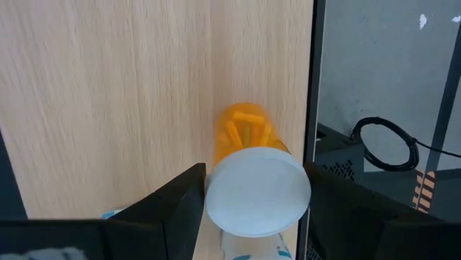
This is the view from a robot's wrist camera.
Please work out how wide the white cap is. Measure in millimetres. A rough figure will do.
43 millimetres.
